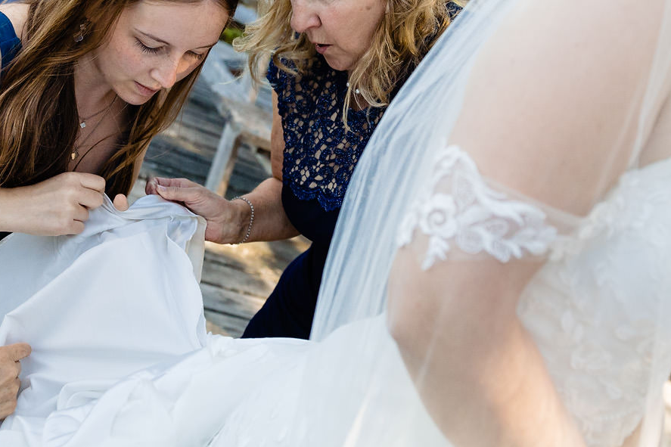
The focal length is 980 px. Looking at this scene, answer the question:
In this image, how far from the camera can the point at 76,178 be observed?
2.09 m

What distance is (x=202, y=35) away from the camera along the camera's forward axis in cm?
216

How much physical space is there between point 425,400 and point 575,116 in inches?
16.9

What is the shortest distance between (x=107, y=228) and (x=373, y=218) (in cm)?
78

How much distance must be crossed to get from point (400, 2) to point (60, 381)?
123 cm

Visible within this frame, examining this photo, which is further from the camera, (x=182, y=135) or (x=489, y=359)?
(x=182, y=135)

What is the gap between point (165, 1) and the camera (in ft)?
6.86

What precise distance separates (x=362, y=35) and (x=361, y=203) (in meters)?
0.92

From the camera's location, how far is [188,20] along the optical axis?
83.6 inches

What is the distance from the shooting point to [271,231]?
2.83 m

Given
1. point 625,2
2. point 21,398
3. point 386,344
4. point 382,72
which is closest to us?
point 625,2

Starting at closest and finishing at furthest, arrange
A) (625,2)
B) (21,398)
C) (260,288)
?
1. (625,2)
2. (21,398)
3. (260,288)

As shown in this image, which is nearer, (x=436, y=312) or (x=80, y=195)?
(x=436, y=312)

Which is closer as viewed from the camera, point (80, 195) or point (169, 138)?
point (80, 195)

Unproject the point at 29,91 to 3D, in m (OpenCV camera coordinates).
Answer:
(-0.66, -0.28, 2.05)

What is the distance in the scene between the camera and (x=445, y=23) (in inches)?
99.1

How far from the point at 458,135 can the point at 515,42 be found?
0.13 metres

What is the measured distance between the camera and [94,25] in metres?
2.11

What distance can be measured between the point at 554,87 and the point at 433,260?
25 centimetres

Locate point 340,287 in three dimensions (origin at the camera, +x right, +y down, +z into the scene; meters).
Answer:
(0.01, 0.10, 1.58)

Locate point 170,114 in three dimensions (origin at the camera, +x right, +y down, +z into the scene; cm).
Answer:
(-41, -27, 242)

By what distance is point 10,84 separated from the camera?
206cm

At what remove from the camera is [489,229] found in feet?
3.81
